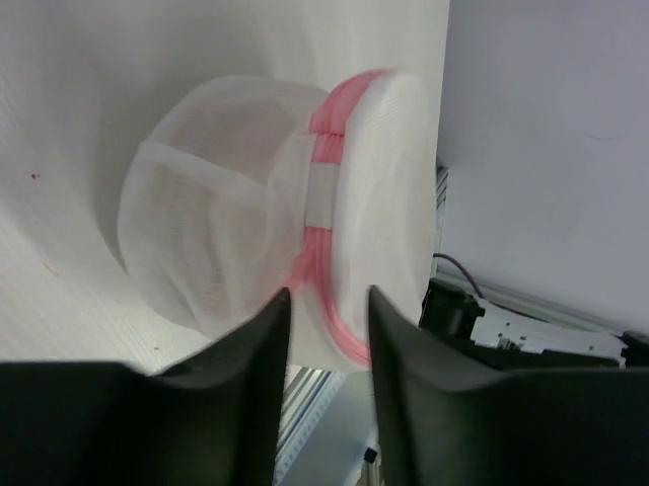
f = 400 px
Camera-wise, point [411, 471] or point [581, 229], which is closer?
point [411, 471]

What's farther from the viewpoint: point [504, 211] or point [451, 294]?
point [504, 211]

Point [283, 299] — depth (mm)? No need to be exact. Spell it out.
one hundred thirty-two millimetres

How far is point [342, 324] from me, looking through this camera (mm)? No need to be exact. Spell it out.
one hundred fifty millimetres

